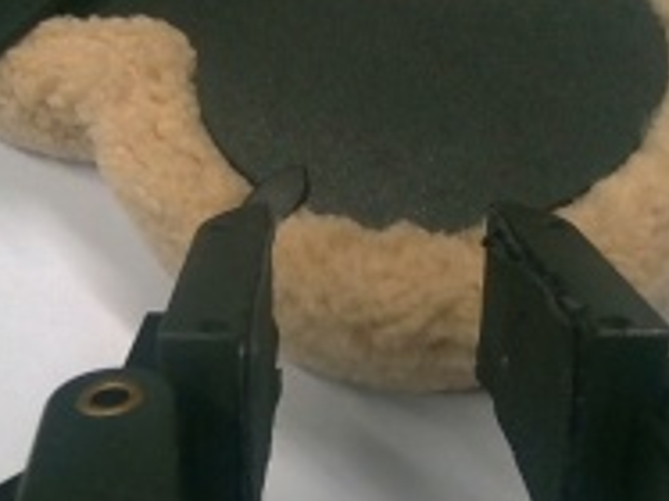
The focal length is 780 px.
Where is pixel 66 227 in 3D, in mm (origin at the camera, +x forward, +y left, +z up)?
(165, 58, 5)

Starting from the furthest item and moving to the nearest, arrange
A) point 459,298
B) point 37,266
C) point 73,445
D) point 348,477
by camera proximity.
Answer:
point 37,266 → point 348,477 → point 459,298 → point 73,445

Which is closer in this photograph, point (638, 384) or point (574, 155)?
point (638, 384)

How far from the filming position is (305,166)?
0.132 m

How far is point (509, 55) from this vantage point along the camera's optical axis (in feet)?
0.482

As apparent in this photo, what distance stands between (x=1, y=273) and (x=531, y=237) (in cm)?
11.6

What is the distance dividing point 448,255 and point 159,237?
1.93 inches

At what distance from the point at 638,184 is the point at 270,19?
3.24 inches

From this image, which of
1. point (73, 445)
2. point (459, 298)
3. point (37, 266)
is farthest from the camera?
point (37, 266)

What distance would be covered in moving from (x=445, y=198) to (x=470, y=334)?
24 millimetres

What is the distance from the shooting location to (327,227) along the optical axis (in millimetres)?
121

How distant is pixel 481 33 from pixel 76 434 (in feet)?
0.385

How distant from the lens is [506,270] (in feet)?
0.298

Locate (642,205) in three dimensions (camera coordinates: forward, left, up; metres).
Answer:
(0.116, -0.045, 0.007)

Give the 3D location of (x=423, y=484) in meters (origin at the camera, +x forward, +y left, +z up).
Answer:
(0.133, -0.015, -0.039)

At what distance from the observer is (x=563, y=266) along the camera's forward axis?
82 millimetres

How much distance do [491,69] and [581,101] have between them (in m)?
0.018

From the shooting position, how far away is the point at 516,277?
0.087 meters

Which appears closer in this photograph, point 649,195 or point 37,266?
point 649,195

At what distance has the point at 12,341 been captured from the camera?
15.2cm

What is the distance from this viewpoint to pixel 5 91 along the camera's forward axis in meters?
0.158

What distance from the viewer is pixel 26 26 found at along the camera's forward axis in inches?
6.26
